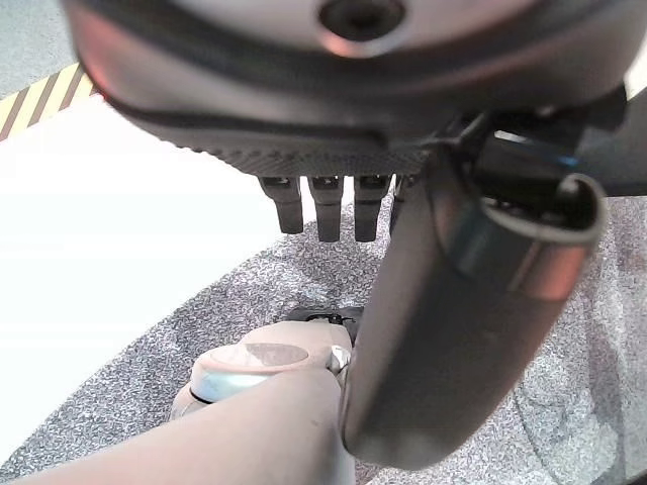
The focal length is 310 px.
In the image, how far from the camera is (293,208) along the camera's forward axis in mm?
167

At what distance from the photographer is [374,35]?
43 millimetres

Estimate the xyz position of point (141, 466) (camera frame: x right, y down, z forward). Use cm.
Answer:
(-4.1, 4.3, 6.3)

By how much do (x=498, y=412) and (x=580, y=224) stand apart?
569 mm

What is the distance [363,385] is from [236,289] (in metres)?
0.456

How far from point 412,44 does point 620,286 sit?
2.312 feet

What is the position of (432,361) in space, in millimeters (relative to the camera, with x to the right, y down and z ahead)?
(18, 21, 61)

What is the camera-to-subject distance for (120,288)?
48.5 cm

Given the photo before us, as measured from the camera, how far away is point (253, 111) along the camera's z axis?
53 millimetres

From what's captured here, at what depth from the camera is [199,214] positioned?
0.508 m

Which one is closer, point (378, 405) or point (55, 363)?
point (378, 405)

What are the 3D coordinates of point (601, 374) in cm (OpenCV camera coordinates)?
(44.3, 20.2, 52.3)

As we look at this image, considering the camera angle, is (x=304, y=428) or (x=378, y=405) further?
(x=304, y=428)

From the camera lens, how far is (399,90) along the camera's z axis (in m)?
0.048

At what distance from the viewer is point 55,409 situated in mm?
454

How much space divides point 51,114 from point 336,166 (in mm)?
688

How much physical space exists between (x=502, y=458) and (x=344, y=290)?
0.369 meters

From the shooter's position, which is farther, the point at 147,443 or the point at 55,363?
the point at 55,363

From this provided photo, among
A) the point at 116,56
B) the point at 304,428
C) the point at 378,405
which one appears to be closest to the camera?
the point at 116,56

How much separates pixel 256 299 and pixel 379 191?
39.5 centimetres

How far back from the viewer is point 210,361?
0.276m

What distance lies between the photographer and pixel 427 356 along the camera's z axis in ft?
0.199

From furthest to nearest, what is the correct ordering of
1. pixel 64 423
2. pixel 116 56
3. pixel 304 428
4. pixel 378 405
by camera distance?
pixel 64 423
pixel 304 428
pixel 378 405
pixel 116 56
